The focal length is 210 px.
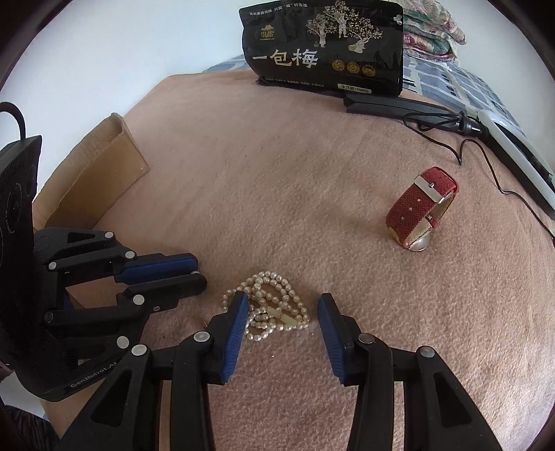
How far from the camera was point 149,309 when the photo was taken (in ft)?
0.332

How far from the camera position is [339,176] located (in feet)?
0.539

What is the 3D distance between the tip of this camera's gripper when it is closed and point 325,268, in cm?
3.4

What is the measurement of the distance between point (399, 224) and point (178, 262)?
0.137 metres

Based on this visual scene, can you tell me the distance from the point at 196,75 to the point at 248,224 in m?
0.484

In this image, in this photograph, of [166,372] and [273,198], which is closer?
[166,372]

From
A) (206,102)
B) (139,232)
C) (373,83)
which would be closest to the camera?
(139,232)

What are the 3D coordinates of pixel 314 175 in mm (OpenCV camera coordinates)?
(29, -53, 167)

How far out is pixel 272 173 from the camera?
0.572 feet

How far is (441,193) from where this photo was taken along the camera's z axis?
0.284 ft

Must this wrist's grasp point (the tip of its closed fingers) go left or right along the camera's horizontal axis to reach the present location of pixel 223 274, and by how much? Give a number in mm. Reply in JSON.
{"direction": "left", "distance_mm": 38}

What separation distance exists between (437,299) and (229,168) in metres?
0.198

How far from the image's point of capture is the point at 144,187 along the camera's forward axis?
0.197 m

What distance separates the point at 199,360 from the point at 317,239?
102mm

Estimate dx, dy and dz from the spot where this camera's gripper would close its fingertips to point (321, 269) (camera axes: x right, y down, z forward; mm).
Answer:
(25, -19, 0)

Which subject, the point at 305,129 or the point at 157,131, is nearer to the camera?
the point at 305,129

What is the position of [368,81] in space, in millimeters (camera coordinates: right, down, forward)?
(110, -196, 191)

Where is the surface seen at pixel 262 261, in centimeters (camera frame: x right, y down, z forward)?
(-1.1, 1.3, 13.8)

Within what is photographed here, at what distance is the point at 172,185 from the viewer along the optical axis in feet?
0.617

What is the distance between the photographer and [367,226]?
139 millimetres

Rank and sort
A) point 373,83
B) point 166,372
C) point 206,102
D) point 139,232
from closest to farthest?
1. point 166,372
2. point 139,232
3. point 373,83
4. point 206,102

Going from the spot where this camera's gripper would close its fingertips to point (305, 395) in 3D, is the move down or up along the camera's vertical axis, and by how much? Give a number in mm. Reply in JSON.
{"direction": "down", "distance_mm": 48}

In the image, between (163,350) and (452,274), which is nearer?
(163,350)

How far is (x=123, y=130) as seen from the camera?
15.7 centimetres

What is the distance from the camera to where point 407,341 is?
0.099 m

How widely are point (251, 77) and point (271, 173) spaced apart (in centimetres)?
28.8

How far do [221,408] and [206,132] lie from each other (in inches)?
10.80
